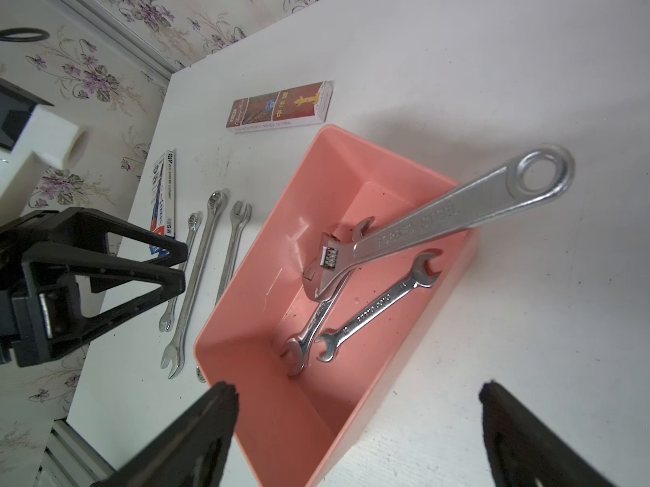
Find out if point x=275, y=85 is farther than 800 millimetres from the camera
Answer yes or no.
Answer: No.
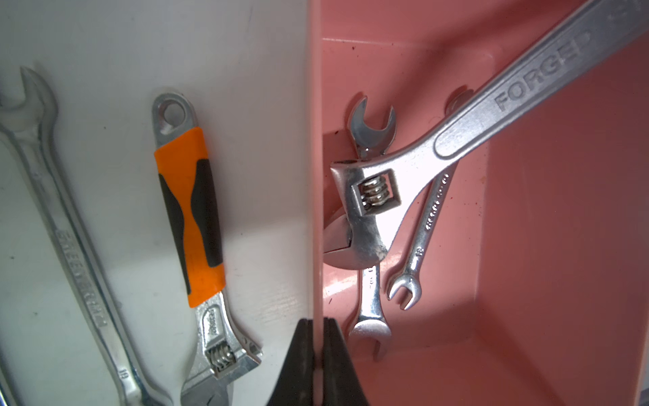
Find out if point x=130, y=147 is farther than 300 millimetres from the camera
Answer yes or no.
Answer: No.
